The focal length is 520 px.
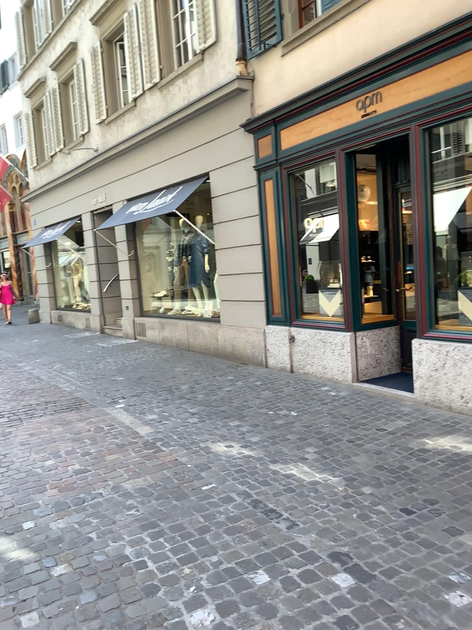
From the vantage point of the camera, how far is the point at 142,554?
112 inches

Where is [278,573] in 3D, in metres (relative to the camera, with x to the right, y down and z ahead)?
(0.20, 1.30, 2.62)

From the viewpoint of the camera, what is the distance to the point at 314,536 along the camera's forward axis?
2951mm

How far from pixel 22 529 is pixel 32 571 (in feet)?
1.71

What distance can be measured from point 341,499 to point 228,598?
3.89ft

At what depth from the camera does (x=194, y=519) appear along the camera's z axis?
10.5ft

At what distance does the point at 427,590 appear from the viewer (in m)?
2.45

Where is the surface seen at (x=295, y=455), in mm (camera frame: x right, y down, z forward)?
(463, 1134, 4191)

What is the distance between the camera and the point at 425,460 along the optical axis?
3.94 metres

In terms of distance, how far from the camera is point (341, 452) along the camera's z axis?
4.19 m

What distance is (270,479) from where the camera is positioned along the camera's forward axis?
3.75m

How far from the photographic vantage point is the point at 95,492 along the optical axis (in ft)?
12.0

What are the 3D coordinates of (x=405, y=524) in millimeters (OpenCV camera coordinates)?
(982, 1227, 3055)

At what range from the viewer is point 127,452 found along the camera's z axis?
444 cm
